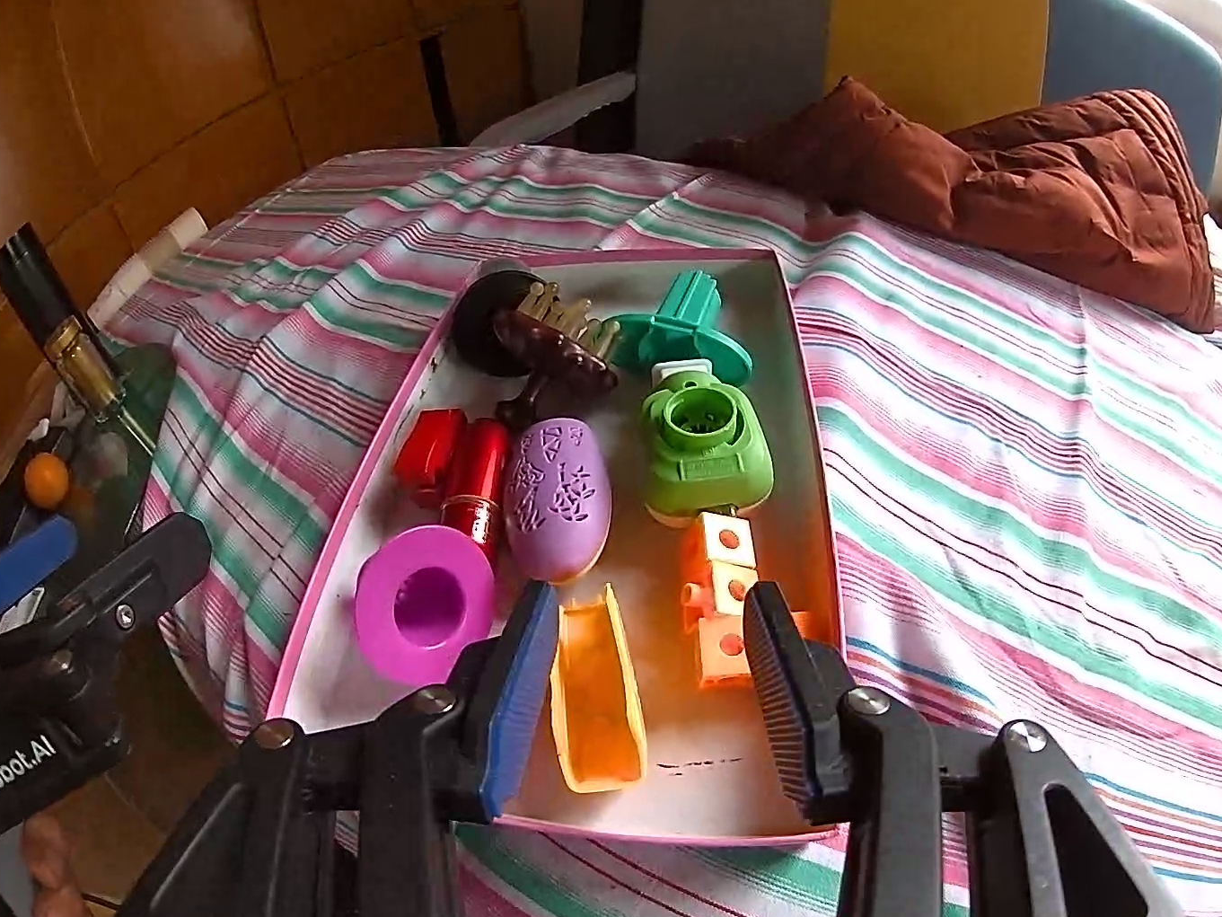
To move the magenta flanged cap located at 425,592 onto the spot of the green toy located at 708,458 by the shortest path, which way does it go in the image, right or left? right
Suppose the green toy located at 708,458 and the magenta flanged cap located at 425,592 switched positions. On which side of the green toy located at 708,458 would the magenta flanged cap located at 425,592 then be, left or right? right
